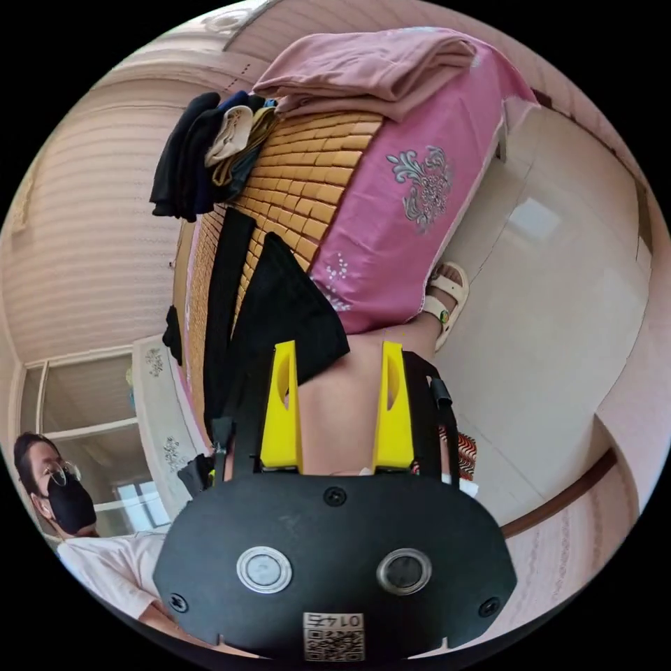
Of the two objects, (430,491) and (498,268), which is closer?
(430,491)

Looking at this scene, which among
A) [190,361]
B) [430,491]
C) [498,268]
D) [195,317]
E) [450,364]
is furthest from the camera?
[190,361]

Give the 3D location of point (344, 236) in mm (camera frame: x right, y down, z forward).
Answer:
(7, -121, 204)

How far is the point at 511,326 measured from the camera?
0.452m

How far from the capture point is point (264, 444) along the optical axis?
6.3 centimetres

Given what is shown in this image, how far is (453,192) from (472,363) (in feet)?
1.682

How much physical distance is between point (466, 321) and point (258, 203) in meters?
0.635

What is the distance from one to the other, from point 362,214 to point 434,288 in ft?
1.345

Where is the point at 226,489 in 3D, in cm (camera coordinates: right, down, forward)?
(-3.3, 4.3, 4.3)

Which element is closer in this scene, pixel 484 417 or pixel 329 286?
pixel 329 286

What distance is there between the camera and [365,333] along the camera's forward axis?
0.950 feet

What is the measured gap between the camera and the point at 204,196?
0.284 m

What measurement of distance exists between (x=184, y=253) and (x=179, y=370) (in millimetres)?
1095

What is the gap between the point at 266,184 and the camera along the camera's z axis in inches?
10.89

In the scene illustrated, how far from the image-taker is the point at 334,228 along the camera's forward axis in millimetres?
200

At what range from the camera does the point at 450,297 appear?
19.76 inches

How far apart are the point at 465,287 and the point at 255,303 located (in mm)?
567

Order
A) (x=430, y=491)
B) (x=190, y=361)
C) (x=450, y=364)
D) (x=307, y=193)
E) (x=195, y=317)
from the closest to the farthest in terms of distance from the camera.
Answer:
(x=430, y=491), (x=307, y=193), (x=450, y=364), (x=195, y=317), (x=190, y=361)

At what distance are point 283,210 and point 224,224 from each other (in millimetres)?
306

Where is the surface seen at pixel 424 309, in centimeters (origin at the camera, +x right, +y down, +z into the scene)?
(23.0, -8.8, 49.0)

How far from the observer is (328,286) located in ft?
0.773

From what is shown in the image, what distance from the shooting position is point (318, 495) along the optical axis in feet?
0.145

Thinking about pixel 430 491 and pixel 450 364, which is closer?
pixel 430 491
